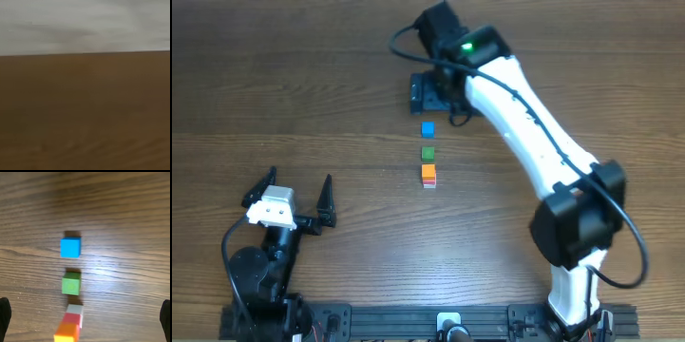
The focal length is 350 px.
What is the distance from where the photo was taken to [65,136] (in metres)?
0.436

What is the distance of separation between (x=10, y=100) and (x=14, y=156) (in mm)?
128

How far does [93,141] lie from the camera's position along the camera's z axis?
1.375ft

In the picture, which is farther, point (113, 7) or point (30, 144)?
point (113, 7)

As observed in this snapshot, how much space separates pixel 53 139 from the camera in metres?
0.434

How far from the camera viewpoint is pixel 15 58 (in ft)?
2.169

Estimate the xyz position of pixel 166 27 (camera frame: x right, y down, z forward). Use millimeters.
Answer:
(144, -103, 612)

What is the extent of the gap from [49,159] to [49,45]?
0.962 ft

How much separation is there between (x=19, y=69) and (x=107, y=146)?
10.38 inches

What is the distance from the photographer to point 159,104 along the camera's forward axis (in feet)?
1.548

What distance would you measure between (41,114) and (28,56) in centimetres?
20.2

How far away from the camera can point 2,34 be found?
64.7 cm

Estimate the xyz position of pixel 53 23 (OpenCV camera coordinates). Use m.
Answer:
(-0.049, -0.105, 0.630)

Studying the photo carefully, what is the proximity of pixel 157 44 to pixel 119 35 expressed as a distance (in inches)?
2.75

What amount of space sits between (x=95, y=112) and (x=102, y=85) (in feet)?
0.243

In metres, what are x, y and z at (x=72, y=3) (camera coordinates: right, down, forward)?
(-0.017, -0.136, 0.610)

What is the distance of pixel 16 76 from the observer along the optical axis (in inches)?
23.34

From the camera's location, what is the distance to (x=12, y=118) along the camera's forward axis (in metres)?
0.485

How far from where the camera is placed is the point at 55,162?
0.395 metres
